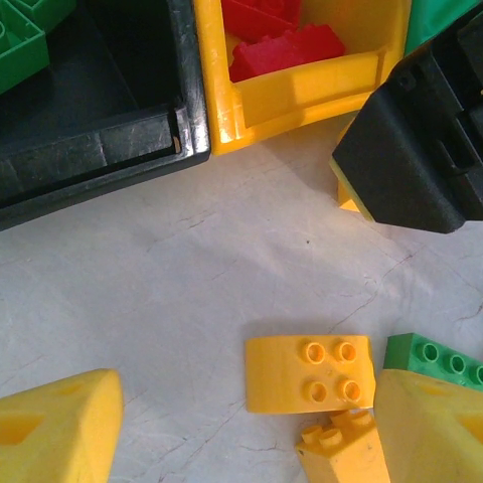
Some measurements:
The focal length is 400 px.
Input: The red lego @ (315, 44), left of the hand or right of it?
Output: Confirmed: right.
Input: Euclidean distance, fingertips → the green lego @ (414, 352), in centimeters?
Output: Approximately 12.5 centimeters.
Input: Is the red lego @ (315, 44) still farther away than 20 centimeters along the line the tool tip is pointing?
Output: No
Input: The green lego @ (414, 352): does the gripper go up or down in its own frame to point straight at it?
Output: Move down.
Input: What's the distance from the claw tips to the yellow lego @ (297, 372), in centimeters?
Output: 7.8 centimeters from the fingertips.
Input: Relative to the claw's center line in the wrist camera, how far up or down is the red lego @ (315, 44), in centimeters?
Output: Around 7.5 centimeters up, I think.
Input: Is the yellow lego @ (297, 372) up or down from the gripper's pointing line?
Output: Move the gripper down.
